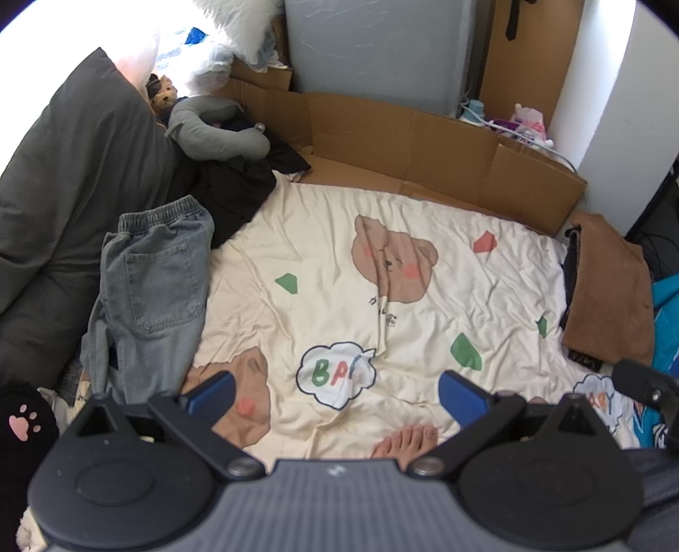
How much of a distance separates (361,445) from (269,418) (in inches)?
6.14

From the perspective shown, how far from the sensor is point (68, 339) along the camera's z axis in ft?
1.668

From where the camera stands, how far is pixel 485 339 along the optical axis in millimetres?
549

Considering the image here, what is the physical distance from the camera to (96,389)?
17.57 inches

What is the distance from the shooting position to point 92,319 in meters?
0.484

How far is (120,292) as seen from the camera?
1.628 feet

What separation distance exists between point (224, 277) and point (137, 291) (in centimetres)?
18.6

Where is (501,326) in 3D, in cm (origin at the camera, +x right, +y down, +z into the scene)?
(32.3, 5.6, 56.2)

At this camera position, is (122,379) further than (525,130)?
No

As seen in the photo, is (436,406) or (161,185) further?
(161,185)

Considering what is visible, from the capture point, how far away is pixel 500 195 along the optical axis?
0.680 m

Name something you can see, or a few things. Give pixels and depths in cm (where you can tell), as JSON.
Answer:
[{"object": "cloud bubble", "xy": [335, 374], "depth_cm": 52.3}, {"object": "dark pillow", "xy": [72, 183]}, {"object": "bear-print sheet", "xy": [425, 306], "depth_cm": 59.0}]

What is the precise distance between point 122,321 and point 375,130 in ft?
2.416

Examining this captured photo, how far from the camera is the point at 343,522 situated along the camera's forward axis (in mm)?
45

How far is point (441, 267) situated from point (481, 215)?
0.217m

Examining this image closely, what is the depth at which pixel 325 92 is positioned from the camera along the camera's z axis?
2.345 feet

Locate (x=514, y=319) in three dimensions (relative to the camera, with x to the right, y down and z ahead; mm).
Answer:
(362, 45, 570)
